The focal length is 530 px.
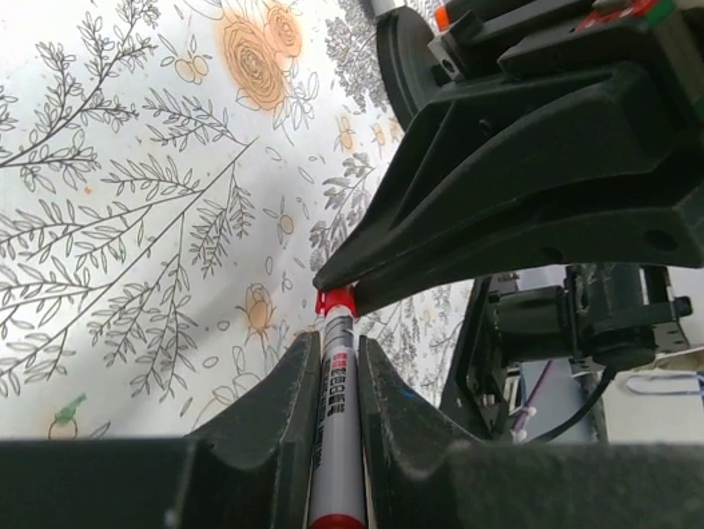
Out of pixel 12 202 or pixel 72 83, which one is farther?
pixel 72 83

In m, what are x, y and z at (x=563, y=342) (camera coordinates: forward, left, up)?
(0.418, -0.169, -0.063)

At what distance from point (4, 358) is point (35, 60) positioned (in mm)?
88

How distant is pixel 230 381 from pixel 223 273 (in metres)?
0.041

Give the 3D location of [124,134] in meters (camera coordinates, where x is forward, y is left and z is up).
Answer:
(0.176, 0.077, 0.044)

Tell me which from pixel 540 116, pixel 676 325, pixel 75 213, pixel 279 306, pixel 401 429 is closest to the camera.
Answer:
pixel 401 429

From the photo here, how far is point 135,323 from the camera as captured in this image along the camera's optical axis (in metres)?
0.164

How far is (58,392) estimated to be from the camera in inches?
5.48

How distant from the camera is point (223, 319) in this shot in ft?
0.645

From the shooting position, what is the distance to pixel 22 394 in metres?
0.131

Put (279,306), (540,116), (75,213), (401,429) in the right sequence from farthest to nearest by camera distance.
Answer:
1. (279,306)
2. (75,213)
3. (540,116)
4. (401,429)

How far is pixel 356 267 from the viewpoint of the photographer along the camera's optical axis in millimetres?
181

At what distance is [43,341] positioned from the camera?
0.139 m

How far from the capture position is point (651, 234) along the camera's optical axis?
127 mm

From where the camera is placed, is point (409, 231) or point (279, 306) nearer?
point (409, 231)

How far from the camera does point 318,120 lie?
0.938 feet

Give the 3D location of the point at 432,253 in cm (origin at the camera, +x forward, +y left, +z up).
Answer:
(17.2, -2.6, 0.4)

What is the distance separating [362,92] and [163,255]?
206mm

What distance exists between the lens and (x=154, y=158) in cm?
18.5

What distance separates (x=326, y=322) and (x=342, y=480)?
0.274ft

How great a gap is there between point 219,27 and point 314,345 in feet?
0.543

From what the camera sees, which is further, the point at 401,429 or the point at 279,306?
the point at 279,306

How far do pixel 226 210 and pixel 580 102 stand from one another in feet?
0.458
